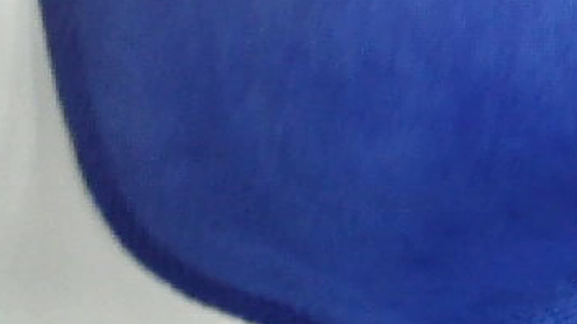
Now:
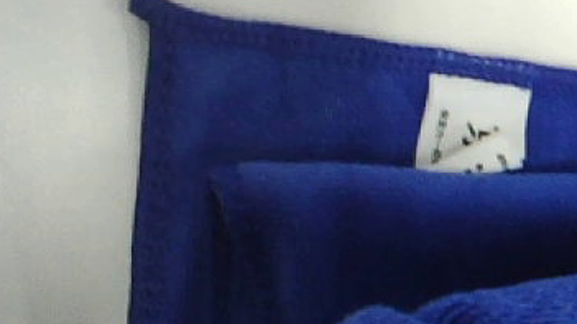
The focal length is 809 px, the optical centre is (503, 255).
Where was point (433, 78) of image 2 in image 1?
out of view
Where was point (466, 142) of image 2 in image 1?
out of view
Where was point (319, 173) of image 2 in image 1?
out of view
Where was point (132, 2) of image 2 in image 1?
out of view
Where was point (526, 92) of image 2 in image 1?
out of view
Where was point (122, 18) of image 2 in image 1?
out of view
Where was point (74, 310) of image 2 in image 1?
out of view
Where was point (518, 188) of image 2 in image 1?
out of view
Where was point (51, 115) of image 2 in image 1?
out of view
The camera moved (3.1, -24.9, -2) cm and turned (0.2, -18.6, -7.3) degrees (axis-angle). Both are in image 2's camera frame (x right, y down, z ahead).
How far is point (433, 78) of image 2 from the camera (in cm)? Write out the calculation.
Match in image 1: out of view, so can't triangulate
Estimated depth ~ 17.9 cm
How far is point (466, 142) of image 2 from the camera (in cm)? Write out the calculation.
Match in image 1: out of view, so can't triangulate
Estimated depth ~ 18.5 cm
